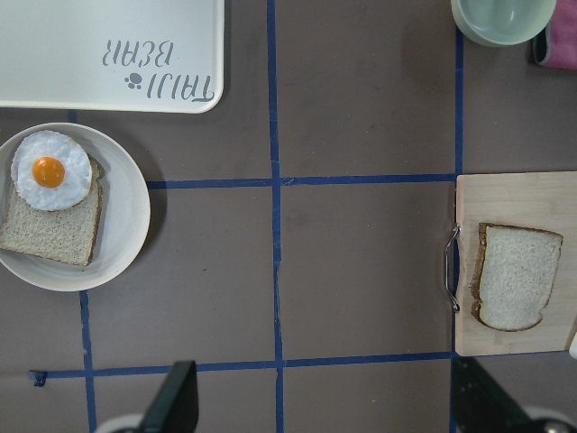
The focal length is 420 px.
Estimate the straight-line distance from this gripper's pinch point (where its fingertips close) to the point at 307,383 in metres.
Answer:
0.43

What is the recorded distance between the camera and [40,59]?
0.49 metres

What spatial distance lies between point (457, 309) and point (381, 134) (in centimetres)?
24.8

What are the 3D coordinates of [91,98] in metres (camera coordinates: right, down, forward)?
(-0.239, -0.142, 0.504)

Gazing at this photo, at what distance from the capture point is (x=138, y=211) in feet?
1.67

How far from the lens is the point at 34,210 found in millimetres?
494

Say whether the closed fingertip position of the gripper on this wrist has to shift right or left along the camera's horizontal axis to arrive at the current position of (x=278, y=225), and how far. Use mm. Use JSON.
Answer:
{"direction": "left", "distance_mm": 27}

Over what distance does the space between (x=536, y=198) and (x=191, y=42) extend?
475mm

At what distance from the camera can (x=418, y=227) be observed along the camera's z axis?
0.54 m

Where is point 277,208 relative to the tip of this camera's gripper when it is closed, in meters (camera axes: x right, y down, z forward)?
(-0.028, -0.067, 0.370)

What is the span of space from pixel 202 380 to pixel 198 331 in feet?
0.21

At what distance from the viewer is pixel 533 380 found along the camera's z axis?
56.8 cm

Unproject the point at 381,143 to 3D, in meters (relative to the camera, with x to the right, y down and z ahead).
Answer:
(0.115, -0.092, 0.530)

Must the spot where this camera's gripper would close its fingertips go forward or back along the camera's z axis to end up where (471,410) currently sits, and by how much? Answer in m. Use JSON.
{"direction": "back", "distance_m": 0.031}

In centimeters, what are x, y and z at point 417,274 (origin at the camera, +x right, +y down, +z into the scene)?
(16.7, 7.6, 54.9)

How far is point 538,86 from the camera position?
534 mm

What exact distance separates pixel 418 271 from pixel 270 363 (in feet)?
0.75

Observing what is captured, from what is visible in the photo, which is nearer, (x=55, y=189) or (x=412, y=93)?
(x=55, y=189)

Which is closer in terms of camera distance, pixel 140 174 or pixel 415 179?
pixel 140 174

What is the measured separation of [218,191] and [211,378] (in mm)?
243

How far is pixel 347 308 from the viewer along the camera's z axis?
21.53 inches

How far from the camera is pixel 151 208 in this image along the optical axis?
52.2 cm

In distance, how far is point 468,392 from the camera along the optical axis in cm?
13.1

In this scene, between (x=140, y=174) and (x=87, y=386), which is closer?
(x=140, y=174)

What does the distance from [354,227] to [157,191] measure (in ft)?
0.83
